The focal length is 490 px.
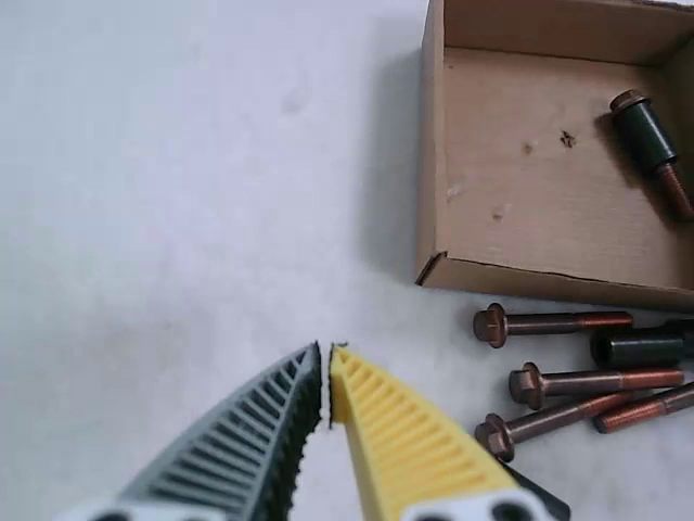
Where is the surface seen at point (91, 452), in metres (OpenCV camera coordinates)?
(-0.108, 0.080, 0.206)

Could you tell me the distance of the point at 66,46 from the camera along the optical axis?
10.92 inches

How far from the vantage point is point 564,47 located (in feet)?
0.939

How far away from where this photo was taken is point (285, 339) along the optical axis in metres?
0.227

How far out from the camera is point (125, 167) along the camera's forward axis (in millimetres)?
252

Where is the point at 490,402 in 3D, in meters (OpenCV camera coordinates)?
(0.065, 0.064, 0.224)

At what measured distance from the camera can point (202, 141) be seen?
26.0 centimetres

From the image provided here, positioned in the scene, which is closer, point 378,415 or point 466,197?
point 378,415

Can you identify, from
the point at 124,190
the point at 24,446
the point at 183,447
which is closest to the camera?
the point at 183,447

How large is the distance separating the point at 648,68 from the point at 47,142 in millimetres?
340

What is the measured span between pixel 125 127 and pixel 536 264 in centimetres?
22.5

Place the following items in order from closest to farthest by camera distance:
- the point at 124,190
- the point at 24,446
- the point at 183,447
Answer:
1. the point at 183,447
2. the point at 24,446
3. the point at 124,190

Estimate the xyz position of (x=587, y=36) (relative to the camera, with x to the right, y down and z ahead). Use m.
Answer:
(0.134, -0.126, 0.276)

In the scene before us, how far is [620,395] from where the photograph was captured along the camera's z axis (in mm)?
223

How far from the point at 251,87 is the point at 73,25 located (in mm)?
112

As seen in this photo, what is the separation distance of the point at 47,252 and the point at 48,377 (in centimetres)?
5.9

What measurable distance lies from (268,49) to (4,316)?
0.636ft

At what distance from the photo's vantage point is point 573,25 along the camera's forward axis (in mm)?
270

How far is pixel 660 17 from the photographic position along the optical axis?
0.861 ft

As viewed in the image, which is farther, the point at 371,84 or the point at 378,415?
the point at 371,84

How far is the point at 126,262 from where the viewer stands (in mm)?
235

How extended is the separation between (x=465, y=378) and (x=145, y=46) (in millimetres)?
251

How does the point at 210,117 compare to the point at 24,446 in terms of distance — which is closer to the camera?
the point at 24,446
